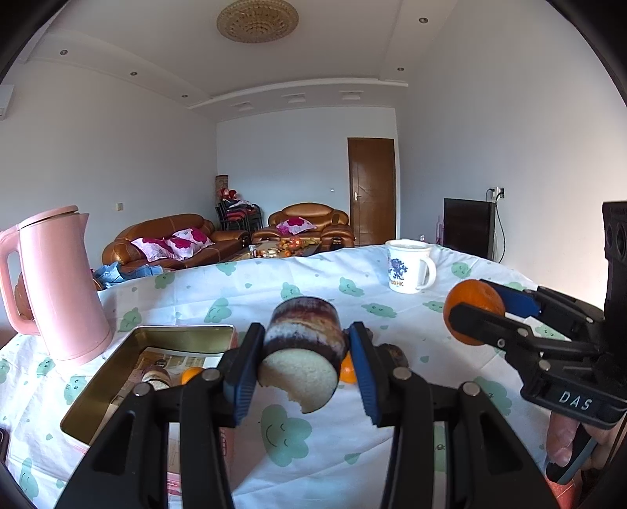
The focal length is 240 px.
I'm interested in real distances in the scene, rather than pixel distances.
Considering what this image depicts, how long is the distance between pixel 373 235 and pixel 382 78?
2852 millimetres

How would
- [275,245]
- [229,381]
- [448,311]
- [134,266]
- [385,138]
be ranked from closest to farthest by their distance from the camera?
[229,381]
[448,311]
[134,266]
[275,245]
[385,138]

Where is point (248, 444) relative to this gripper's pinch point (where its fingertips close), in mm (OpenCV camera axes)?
(-49, 116, 29)

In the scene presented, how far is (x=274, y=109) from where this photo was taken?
3878 millimetres

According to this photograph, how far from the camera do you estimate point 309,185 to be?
4.278 meters

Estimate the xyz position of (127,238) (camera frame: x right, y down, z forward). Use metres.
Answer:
(-1.994, -0.325, 2.108)

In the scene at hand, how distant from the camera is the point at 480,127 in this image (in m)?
1.335

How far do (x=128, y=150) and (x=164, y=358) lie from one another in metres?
3.212

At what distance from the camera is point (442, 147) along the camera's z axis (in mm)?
2161

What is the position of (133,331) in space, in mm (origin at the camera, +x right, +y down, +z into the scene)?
(-227, 84, 247)

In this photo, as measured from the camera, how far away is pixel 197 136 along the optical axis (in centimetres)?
357.0

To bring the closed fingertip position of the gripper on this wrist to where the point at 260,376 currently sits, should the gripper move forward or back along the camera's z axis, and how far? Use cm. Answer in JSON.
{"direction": "back", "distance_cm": 3.6}

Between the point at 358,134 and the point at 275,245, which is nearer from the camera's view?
the point at 275,245

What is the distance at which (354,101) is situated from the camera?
11.686ft

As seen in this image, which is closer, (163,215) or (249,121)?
(163,215)

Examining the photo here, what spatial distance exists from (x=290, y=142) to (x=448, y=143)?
2.975 metres

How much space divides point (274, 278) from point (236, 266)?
8.1 cm

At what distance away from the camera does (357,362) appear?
0.098 m

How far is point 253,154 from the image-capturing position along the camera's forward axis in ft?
13.925

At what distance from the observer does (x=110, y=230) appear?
6.668ft

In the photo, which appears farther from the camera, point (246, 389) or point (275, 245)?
point (275, 245)

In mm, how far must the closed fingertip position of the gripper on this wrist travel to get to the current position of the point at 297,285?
353

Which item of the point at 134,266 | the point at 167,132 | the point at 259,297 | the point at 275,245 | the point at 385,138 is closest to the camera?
the point at 259,297

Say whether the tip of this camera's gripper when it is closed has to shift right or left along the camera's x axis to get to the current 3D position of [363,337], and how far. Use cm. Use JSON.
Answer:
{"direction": "right", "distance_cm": 2.5}

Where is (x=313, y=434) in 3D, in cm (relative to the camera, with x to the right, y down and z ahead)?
(0.6, 14.4, 17.1)

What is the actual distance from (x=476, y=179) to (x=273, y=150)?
365.2 centimetres

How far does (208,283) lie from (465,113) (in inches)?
95.48
